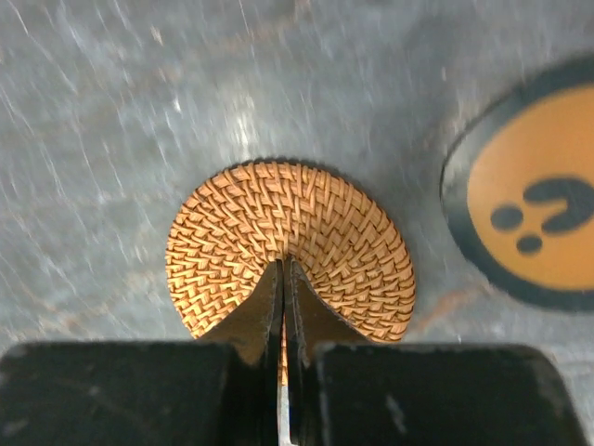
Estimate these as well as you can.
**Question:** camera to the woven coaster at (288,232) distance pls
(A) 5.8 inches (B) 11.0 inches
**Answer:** A

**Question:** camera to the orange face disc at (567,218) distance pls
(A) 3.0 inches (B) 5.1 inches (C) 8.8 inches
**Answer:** B

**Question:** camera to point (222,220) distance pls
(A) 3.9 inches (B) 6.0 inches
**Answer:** B

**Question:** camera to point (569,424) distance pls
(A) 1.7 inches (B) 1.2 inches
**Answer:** B

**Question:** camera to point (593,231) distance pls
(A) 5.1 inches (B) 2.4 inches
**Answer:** A

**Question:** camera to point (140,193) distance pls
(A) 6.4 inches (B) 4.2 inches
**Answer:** A

